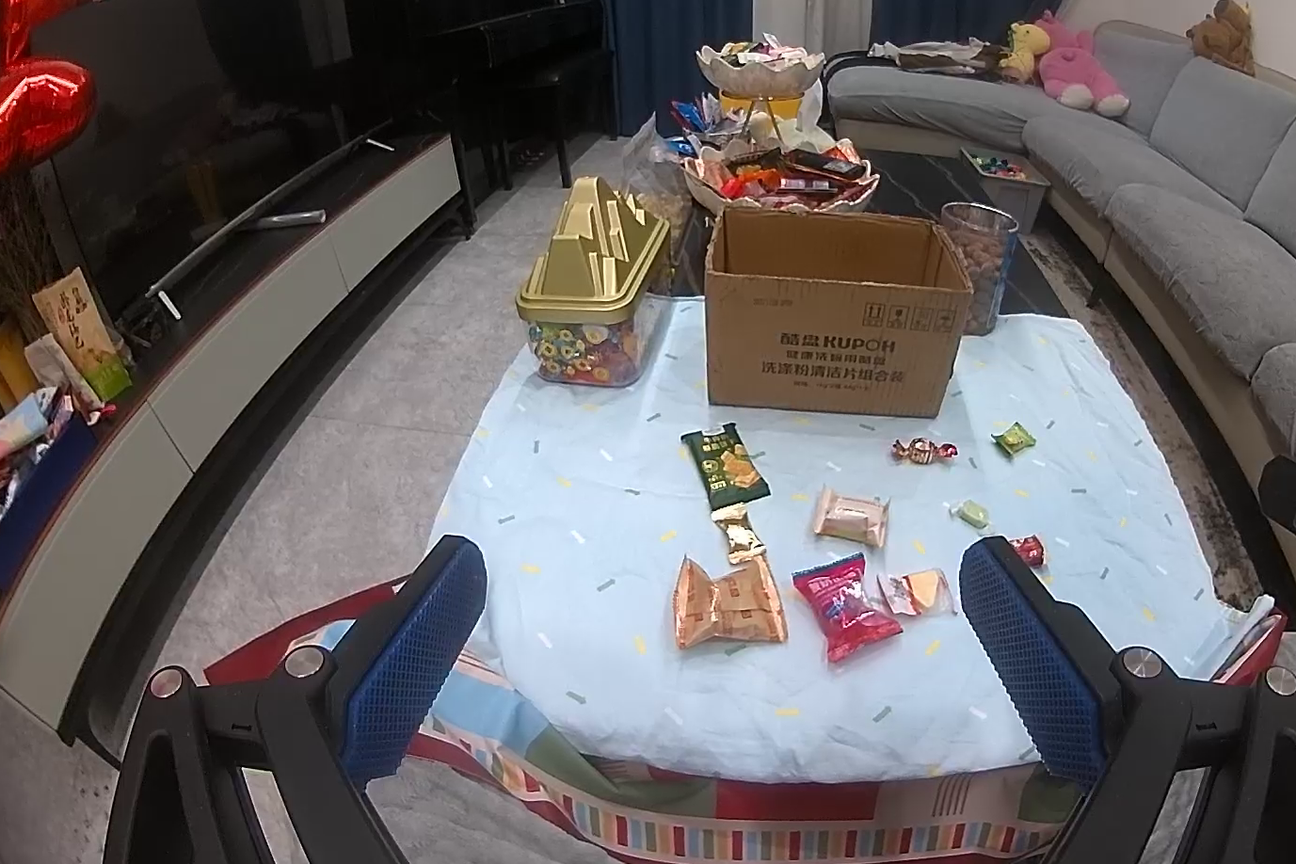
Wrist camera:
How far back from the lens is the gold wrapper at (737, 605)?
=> It's roughly 37.1cm from the lens.
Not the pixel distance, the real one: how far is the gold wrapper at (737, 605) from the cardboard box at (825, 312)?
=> Around 25.1cm.
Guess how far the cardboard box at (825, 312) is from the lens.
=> Somewhere near 48.6cm.
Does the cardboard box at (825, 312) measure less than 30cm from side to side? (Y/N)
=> Y
